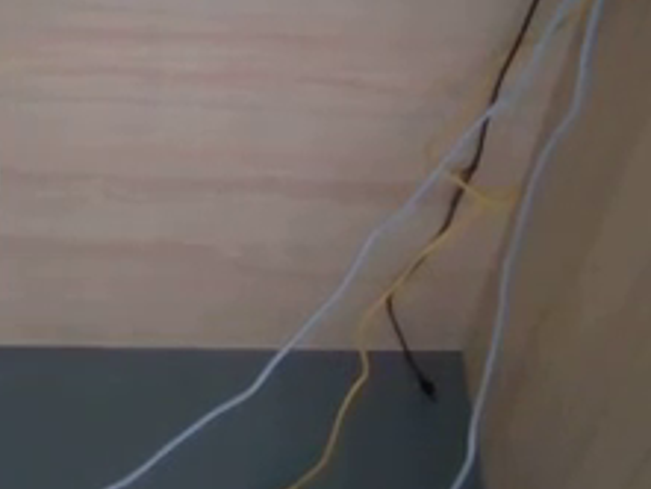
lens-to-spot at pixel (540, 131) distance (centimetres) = 104.7
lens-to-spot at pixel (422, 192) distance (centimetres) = 111.7
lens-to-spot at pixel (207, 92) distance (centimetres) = 99.0
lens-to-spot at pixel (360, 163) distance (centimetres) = 107.8
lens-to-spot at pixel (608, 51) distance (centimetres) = 88.1
